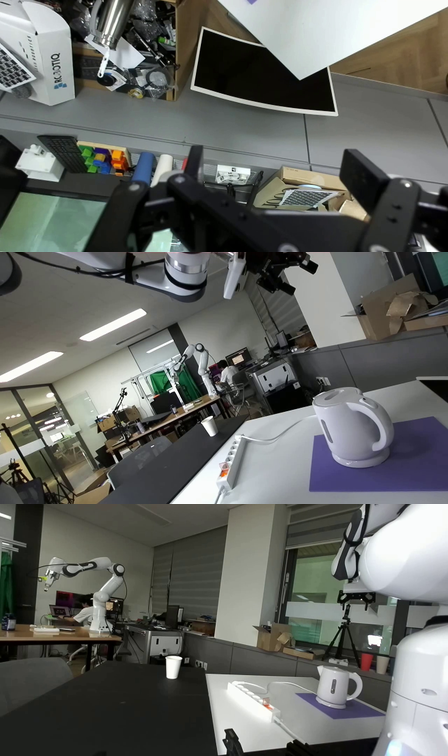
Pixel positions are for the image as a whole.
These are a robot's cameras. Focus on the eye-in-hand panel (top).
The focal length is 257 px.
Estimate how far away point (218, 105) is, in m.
1.342
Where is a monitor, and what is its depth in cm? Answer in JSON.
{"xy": [258, 77], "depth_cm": 129.2}
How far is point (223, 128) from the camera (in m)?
1.272
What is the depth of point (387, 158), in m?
1.377
